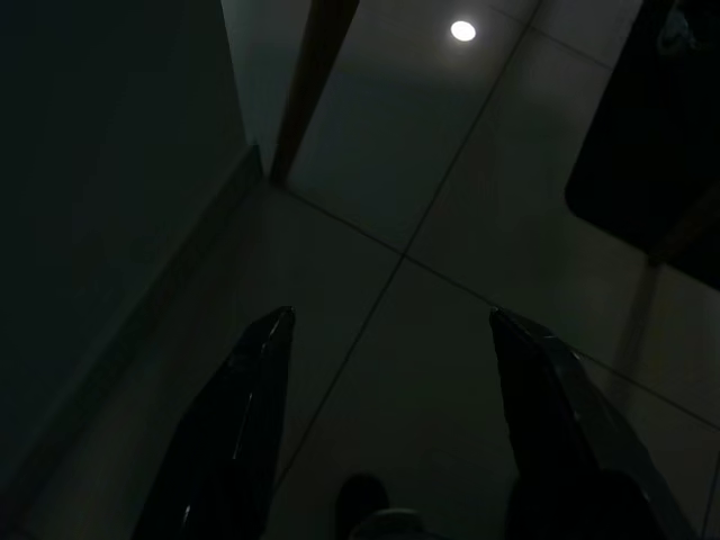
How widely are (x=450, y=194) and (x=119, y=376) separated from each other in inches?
24.07

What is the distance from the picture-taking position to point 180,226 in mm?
624

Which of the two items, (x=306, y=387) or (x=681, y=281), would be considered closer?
(x=306, y=387)

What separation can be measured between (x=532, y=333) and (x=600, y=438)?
0.03 meters

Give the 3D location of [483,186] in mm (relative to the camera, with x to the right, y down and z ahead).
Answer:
(215, -150, 850)

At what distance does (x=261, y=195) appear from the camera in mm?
792

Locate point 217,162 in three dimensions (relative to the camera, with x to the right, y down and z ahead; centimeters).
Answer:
(-20.3, -14.5, 63.5)

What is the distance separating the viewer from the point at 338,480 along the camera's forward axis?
0.66 meters

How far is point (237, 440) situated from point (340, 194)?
2.481 ft

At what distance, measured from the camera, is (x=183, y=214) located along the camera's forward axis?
2.016ft

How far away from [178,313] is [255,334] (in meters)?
0.68

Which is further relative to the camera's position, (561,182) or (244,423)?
(561,182)

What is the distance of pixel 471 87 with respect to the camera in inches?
35.68

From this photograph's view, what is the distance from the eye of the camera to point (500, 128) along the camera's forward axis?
888 millimetres

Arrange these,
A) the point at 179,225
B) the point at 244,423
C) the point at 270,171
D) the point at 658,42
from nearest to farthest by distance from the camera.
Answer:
the point at 244,423
the point at 179,225
the point at 270,171
the point at 658,42

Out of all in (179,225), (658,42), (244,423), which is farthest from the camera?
(658,42)

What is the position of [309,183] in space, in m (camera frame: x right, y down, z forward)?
(-0.097, -0.147, 0.808)

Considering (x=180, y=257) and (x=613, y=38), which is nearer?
(x=180, y=257)

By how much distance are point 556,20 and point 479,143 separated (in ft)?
1.15

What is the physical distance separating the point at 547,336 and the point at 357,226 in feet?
2.33

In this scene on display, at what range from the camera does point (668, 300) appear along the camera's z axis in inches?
32.67

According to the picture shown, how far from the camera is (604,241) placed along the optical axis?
85.1 centimetres

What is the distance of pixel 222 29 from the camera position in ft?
1.61
